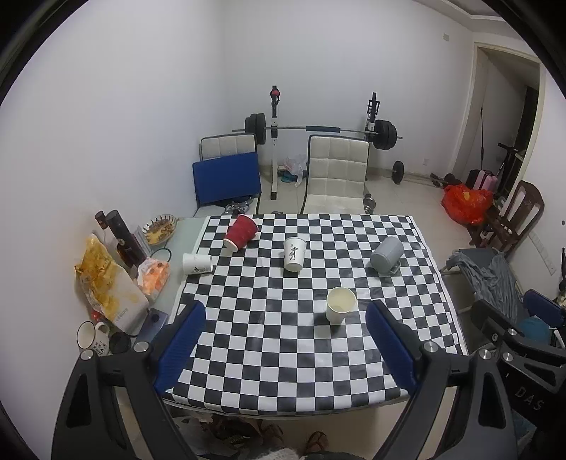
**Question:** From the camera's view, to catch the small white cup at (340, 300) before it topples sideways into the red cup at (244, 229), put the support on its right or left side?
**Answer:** left

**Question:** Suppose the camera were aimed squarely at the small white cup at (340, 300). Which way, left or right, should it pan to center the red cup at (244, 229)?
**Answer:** left

